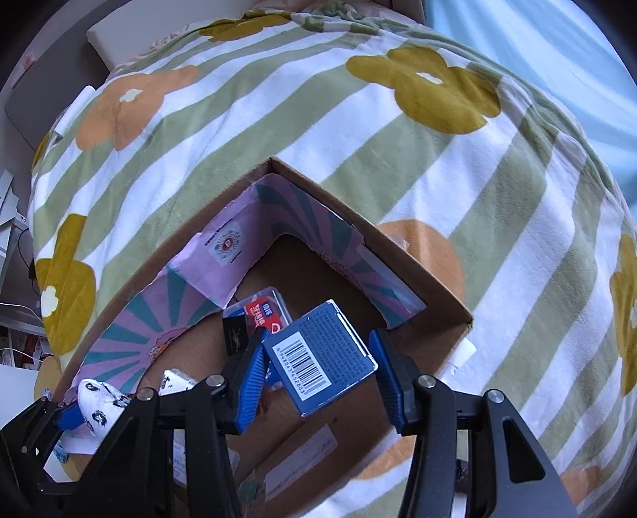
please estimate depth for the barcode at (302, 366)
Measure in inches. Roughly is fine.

4 in.

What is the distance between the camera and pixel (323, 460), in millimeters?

113 mm.

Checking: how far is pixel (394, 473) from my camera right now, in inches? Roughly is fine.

7 in.

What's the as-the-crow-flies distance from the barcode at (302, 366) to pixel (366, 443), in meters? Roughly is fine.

0.06 m.

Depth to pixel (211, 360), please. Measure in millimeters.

208 mm.

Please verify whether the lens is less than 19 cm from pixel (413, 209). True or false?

False.

